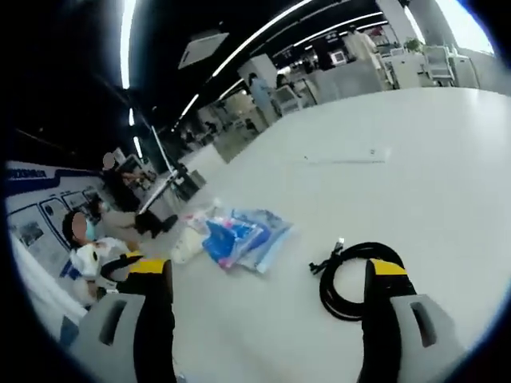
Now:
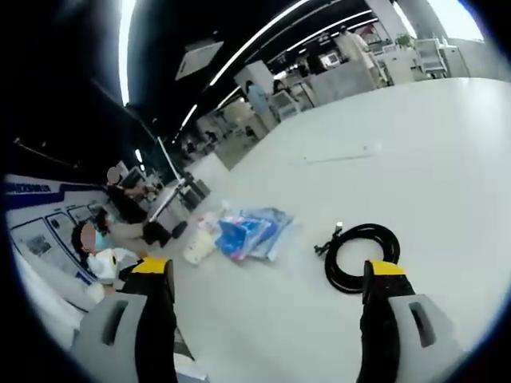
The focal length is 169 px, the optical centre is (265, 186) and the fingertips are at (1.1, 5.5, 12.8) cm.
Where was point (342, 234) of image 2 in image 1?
[343, 252]
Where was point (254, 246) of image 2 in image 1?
[243, 253]
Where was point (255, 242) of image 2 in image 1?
[245, 250]
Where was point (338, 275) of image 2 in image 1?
[335, 300]
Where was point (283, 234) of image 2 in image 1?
[277, 243]
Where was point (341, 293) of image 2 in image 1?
[337, 319]
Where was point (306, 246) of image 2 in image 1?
[302, 260]
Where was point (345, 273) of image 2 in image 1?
[342, 298]
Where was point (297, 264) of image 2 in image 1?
[290, 280]
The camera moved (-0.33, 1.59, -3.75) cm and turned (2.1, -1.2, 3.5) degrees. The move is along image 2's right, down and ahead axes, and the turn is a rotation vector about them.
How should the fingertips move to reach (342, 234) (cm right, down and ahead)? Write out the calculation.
Same point in image 1: (343, 252)
Lens distortion: too large to triangulate
Estimated depth ~ 23.4 cm
Right of the camera ~ 12.0 cm
Down from the camera ~ 7.4 cm
Offset = (right, down, depth) - fingertips = (12.0, 7.4, 23.4) - (1.1, 5.5, 12.8) = (10.9, 1.9, 10.6) cm
Between the fingers? no
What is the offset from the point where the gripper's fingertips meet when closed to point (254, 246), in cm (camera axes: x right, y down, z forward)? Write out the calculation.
Same point in image 1: (243, 253)
Lens distortion: too large to triangulate
Estimated depth ~ 32.6 cm
Right of the camera ~ -2.1 cm
Down from the camera ~ 12.1 cm
Offset = (right, down, depth) - fingertips = (-2.1, 12.1, 32.6) - (1.1, 5.5, 12.8) = (-3.2, 6.6, 19.8) cm
Between the fingers? no
